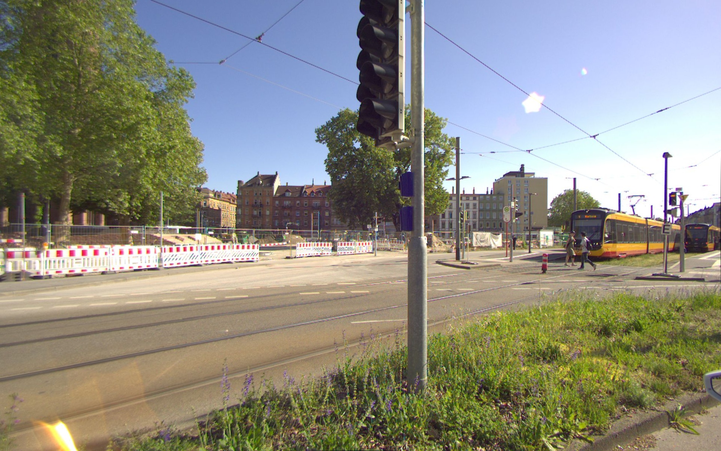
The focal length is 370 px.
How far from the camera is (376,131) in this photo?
118 inches

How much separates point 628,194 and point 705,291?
34.6 m

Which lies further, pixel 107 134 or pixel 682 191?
pixel 107 134

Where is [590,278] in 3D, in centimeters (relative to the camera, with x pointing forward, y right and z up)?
(1316, 807, -171)

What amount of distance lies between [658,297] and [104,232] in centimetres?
6479

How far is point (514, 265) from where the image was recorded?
18405 millimetres

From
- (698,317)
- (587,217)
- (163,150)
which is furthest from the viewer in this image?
(163,150)

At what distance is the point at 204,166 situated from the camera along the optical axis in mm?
40320

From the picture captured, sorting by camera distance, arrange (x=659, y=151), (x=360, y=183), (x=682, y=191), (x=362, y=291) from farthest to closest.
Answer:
(x=360, y=183) → (x=682, y=191) → (x=659, y=151) → (x=362, y=291)

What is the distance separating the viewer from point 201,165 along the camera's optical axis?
40.2 meters

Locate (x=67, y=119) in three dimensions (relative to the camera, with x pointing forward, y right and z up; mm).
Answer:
(26025, -20801, 7370)

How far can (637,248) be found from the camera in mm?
31016

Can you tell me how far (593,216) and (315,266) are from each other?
19376 millimetres

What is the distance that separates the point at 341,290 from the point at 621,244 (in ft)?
85.0

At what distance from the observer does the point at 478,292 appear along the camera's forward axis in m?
9.41

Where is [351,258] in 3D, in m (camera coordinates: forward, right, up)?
(24.39, -0.76, -1.90)

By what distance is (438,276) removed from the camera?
13131 mm

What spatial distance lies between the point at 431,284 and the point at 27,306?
31.2ft

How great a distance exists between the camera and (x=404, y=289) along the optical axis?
9.95 meters

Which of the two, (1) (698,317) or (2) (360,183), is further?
(2) (360,183)

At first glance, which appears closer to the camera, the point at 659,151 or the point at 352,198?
the point at 659,151

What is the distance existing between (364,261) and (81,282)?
12.8 metres

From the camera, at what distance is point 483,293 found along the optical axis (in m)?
9.48
